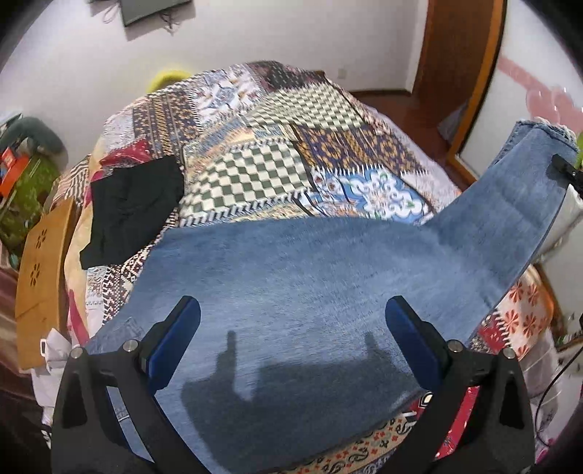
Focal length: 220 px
Input: Distance of the spot at 176,339 from the lens?
Output: It's about 3.0 inches away.
Input: In the actual world, the spot at 155,174 is how far from the spot at 388,369?
Output: The distance is about 21.1 inches.
Input: I need to know which of the spot at 388,369 and the spot at 275,269 is farther from the camera.
Output: That's the spot at 275,269.
Input: Farther one, the spot at 227,180 or the spot at 155,174?
Output: That's the spot at 155,174.
Input: At what distance from the camera does the spot at 374,347 appear?
Output: Maybe 6.0 inches.
